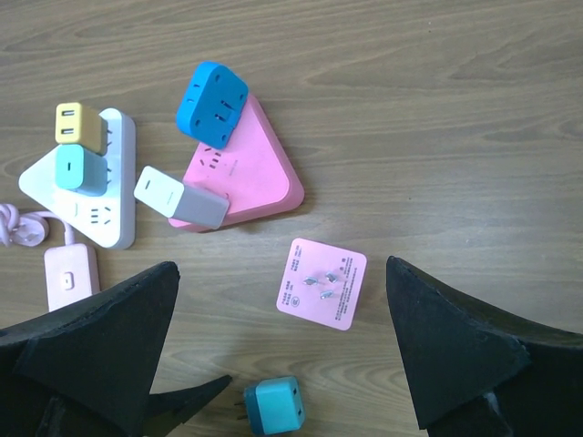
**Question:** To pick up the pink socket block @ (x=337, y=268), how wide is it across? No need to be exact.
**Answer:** 2 inches.

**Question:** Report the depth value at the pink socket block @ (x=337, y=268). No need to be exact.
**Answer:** 11 inches.

